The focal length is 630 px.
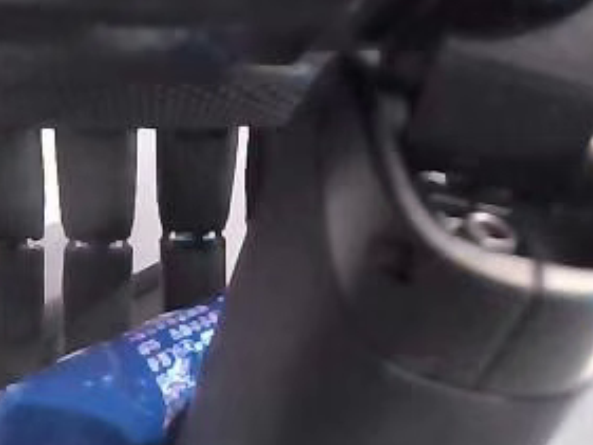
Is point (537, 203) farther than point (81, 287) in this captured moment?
No

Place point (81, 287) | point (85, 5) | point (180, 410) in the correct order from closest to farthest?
point (85, 5)
point (180, 410)
point (81, 287)

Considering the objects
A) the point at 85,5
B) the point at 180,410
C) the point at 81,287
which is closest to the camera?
the point at 85,5

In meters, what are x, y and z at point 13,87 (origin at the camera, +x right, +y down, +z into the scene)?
(-0.029, -0.014, 0.064)

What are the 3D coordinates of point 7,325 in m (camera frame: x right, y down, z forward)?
(-0.064, 0.022, 0.130)

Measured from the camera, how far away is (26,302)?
13.3 cm

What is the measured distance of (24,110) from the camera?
7.3cm

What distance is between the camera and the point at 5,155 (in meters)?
0.121

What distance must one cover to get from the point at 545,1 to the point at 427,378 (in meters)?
0.030

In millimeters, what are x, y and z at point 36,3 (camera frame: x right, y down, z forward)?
(-20, -17, 48)

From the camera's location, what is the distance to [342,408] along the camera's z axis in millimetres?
57

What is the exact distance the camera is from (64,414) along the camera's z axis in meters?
0.103

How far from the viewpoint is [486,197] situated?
0.058 meters

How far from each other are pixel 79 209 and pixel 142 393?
0.168 feet

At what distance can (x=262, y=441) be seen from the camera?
63 millimetres

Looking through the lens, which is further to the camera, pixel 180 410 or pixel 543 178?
pixel 180 410

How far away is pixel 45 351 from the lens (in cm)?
14.1

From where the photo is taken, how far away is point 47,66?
0.185ft

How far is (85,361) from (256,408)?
0.201 feet

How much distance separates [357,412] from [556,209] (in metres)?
0.024

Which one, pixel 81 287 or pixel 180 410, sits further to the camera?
pixel 81 287

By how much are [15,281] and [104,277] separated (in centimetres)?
2.2

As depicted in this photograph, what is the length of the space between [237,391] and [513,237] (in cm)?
3.0
